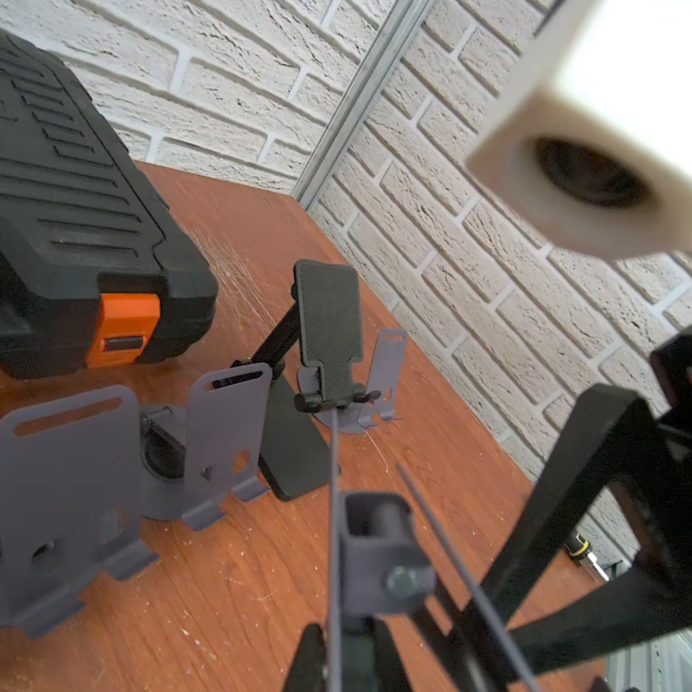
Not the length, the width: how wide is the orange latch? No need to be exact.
Approximately 3 cm.
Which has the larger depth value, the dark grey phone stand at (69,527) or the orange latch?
The orange latch.
